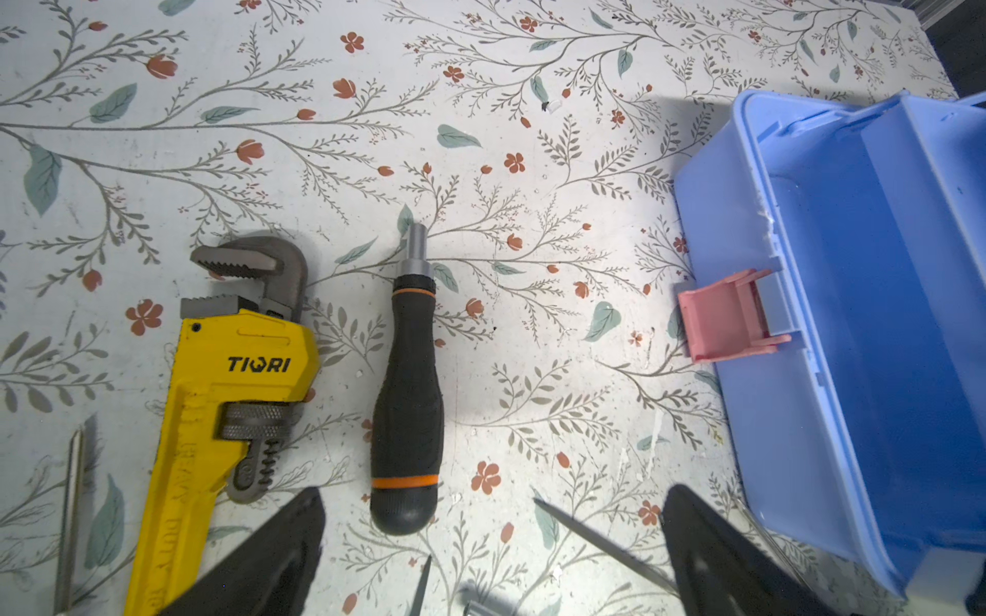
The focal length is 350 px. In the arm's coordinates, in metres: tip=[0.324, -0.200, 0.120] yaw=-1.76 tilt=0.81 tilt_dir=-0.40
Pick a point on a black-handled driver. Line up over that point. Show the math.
Black-handled driver: pixel (409, 414)
Where the gripper would land: (448, 468)
Offset right in the image: about -0.023 m
Offset up in the image: about 0.026 m
Image right, in the arm's axes = (cos(yaw), sin(yaw)) = (cos(-1.76), sin(-1.76)) = (-0.188, -0.982)
Image up, in the arm's axes = (-sin(yaw), cos(yaw)) = (0.982, -0.188)
Move = offset right * image right + offset up * image up = -0.023 * (-0.188, -0.982) + 0.026 * (0.982, -0.188) = (0.030, 0.018) m
Goal = tip + move = (0.324, -0.200) + (0.030, 0.018) = (0.354, -0.182) m
Distance to move = sqrt(0.030^2 + 0.018^2) = 0.035 m
Lined up before the move (within 0.02 m)? 0.035 >= 0.02, so no
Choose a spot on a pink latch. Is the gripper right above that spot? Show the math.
Pink latch: pixel (724, 317)
Where the gripper would land: (448, 468)
Offset right in the image: about 0.172 m
Offset up in the image: about 0.084 m
Image right, in the arm's axes = (cos(yaw), sin(yaw)) = (cos(-1.76), sin(-1.76)) = (-0.188, -0.982)
Image up, in the arm's axes = (-sin(yaw), cos(yaw)) = (0.982, -0.188)
Move = offset right * image right + offset up * image up = 0.172 * (-0.188, -0.982) + 0.084 * (0.982, -0.188) = (0.050, -0.185) m
Goal = tip + move = (0.324, -0.200) + (0.050, -0.185) = (0.374, -0.385) m
Distance to move = sqrt(0.050^2 + (-0.185)^2) = 0.192 m
Lined up (within 0.02 m)? 0.192 >= 0.02, so no
